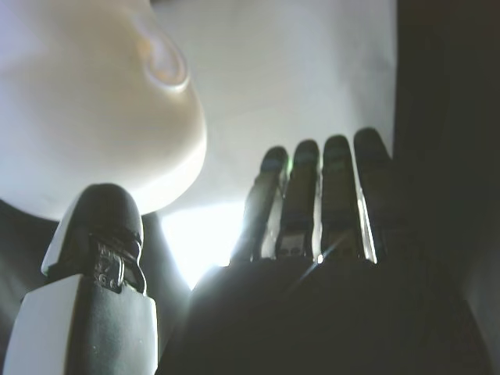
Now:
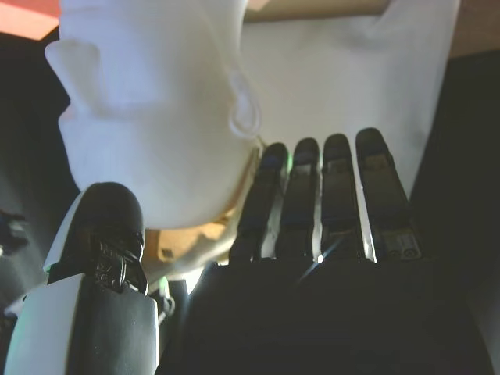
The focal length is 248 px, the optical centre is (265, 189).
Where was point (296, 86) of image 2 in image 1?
[246, 53]
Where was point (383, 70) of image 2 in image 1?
[332, 14]
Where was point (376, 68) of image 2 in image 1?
[323, 14]
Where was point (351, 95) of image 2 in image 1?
[305, 49]
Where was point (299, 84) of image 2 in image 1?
[248, 51]
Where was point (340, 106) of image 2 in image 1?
[296, 64]
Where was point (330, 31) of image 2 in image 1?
out of view
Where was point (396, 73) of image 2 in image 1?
[345, 14]
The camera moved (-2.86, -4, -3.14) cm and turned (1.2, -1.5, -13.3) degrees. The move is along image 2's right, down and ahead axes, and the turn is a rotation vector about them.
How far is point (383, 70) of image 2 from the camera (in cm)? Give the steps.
Same point in image 1: (332, 14)
Lens distortion: too large to triangulate
Depth by eye: about 46.5 cm
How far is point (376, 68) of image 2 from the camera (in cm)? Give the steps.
Same point in image 1: (323, 14)
Lens distortion: too large to triangulate
Depth by eye: about 46.7 cm
